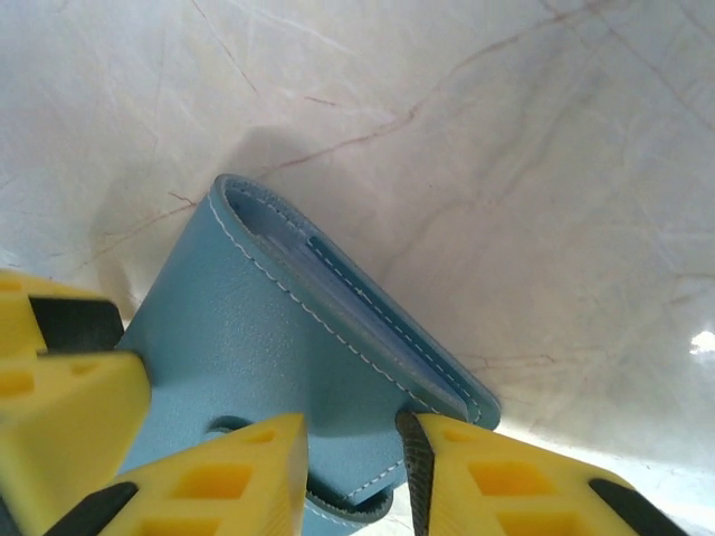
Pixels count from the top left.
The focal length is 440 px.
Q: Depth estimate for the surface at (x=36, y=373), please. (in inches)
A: Roughly 3.3 in.
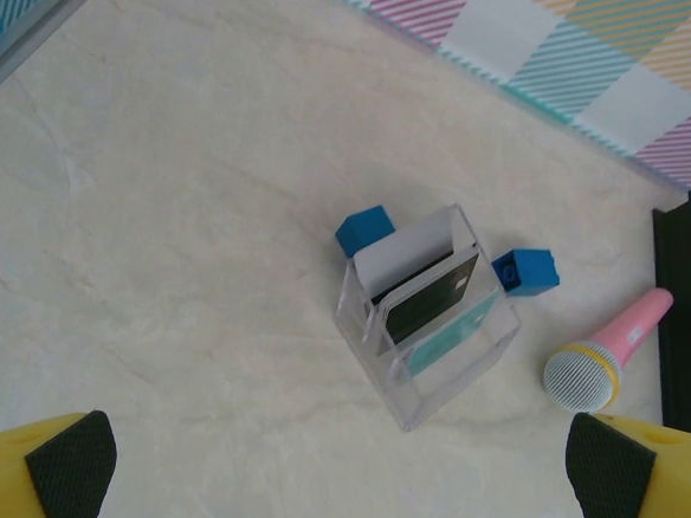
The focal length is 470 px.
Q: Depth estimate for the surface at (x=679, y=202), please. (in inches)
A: Roughly 20.5 in.
